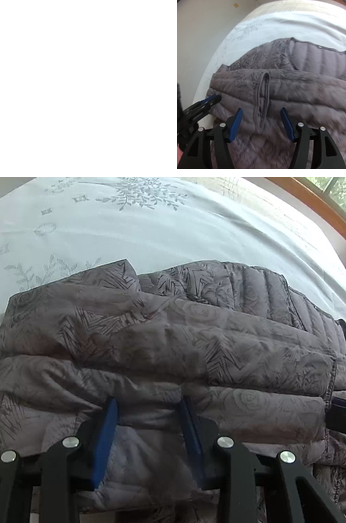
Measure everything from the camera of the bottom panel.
(1) The grey quilted jacket at (182, 346) or the white sheet at (45, 229), farther from camera?
Solution: The white sheet is the more distant one.
(2) How far does the camera sit from the spot at pixel (4, 383)? A rough figure will do.
Solution: The camera is 11 cm from the spot at pixel (4, 383).
(3) In this image, which is closer: the spot at pixel (137, 367) or the spot at pixel (26, 480)?
Solution: The spot at pixel (26, 480), I think.
(4) Say which is more distant from the camera: the spot at pixel (236, 255) or the spot at pixel (224, 279).
Solution: I'd go with the spot at pixel (236, 255).
(5) Can you tell how far the spot at pixel (79, 304) is from the camera? A rough figure will do.
Solution: The depth is 13 cm.
(6) Does the spot at pixel (71, 343) fall at a range of less than 10 cm from the camera?
Solution: No.
(7) How far is the spot at pixel (4, 383) to the grey quilted jacket at (182, 346)? A rough figure will do.
Solution: ~12 cm
